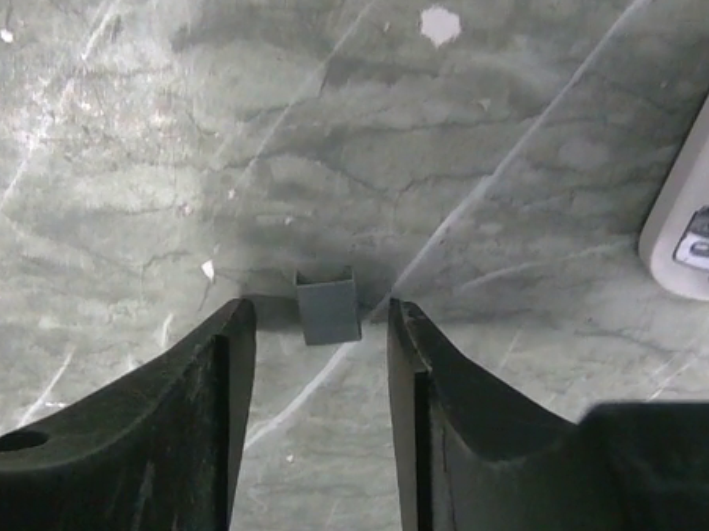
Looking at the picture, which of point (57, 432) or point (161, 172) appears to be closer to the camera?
point (57, 432)

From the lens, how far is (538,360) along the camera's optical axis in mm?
165

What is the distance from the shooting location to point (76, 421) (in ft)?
0.277

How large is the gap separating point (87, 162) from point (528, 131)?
86mm

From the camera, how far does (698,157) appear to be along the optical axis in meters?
0.128

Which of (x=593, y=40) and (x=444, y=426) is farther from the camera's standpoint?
(x=593, y=40)

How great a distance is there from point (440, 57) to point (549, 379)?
87mm

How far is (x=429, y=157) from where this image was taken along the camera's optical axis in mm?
134

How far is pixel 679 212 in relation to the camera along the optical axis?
134 mm

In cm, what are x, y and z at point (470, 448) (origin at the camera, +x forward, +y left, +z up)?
(6.7, -1.1, -1.8)

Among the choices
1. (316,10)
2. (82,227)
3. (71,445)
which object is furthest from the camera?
(82,227)

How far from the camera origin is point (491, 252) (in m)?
0.147

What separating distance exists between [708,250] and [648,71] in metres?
0.038

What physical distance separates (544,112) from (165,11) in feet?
0.236

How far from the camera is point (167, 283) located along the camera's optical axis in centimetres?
14.7

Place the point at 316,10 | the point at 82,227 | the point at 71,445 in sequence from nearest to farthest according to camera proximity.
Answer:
the point at 71,445 < the point at 316,10 < the point at 82,227

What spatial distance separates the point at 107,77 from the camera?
0.399ft

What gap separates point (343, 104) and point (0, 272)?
82mm

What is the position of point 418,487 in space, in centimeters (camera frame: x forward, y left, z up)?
(9.6, -0.9, -3.1)

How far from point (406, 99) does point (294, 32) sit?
0.024 meters

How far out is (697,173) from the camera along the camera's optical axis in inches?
5.09

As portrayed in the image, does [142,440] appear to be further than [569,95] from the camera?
No

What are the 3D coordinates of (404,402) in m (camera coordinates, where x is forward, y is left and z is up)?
(0.114, -0.008, -0.023)
